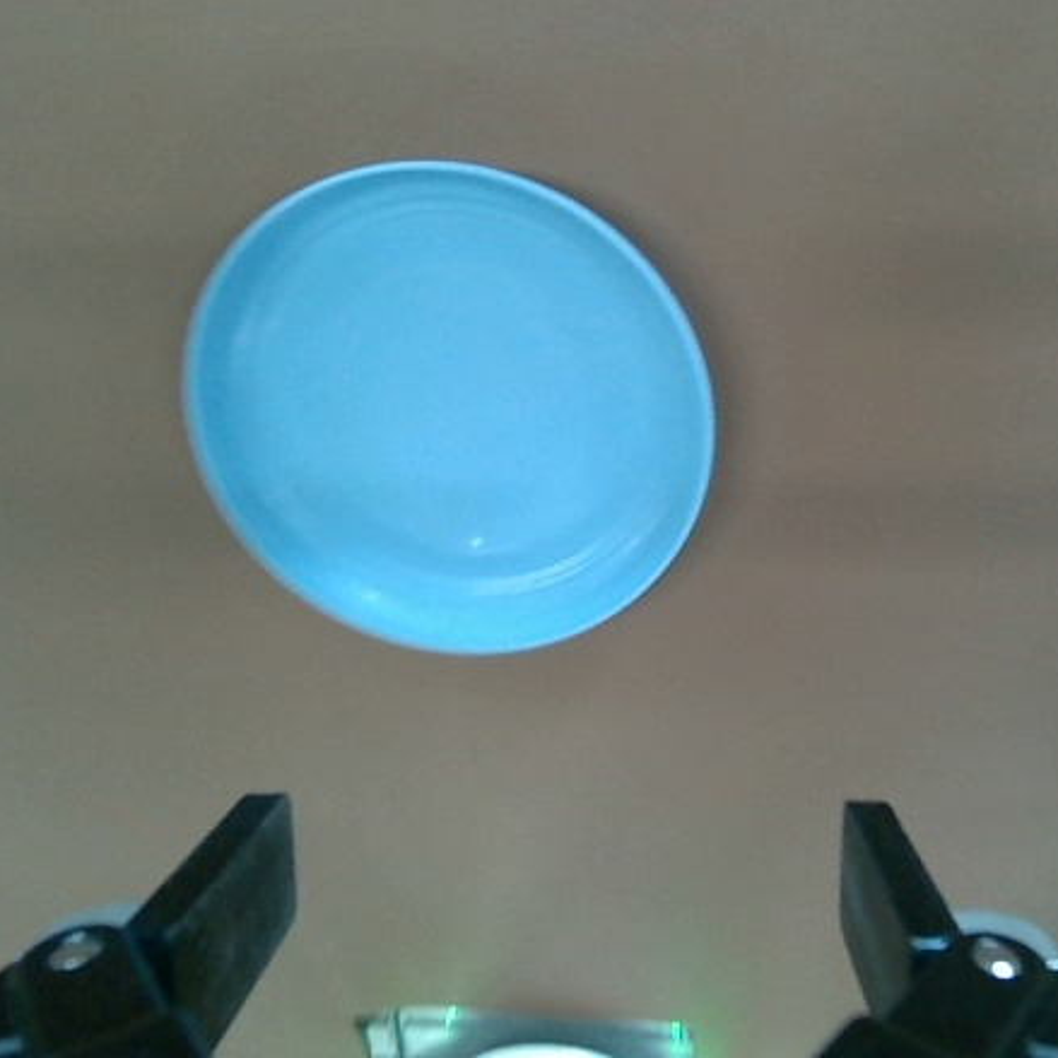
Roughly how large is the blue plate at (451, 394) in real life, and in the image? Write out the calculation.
Real span ≈ 20.2 cm
Opposite edges: (186, 407), (712, 407)
Apparent span = 712 - 186 = 526 px
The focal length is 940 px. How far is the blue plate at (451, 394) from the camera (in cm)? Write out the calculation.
Depth = focal length × real span / apparent span = 940 × 20.2 / 526 = 36.1 cm
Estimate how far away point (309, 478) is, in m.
0.382
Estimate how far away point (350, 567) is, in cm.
39.7
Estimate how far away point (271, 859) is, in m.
0.142
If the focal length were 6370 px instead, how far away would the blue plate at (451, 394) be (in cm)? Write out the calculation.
Depth = focal length × real span / apparent span = 6370 × 20.2 / 526 = 244.6 cm
